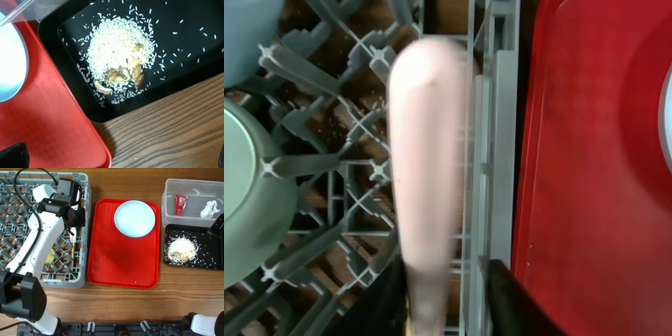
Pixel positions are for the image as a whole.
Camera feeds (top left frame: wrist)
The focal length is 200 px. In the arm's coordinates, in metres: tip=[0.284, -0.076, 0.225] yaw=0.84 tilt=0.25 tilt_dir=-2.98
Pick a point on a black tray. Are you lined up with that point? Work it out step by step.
Black tray: at (223, 25)
Spot straight below the gripper: (153, 63)
Offset right in the picture ≈ 0.095 m
Offset up in the picture ≈ 0.059 m
Picture right, in the arm's axes = (cos(yaw), sin(yaw)) = (cos(0.84), sin(0.84)) = (0.667, 0.745)
Picture up, in the arm's axes = (-sin(yaw), cos(yaw)) = (-0.745, 0.667)
Move = offset right × picture right + offset up × picture up = 0.095 × (0.667, 0.745) + 0.059 × (-0.745, 0.667) = (0.019, 0.110) m
New position = tip + move = (0.284, -0.076) + (0.019, 0.110) = (0.303, 0.034) m
Length of the move = √(0.019² + 0.110²) = 0.112 m
Lined up (within 0.02 m)? 0.112 ≥ 0.02, so no
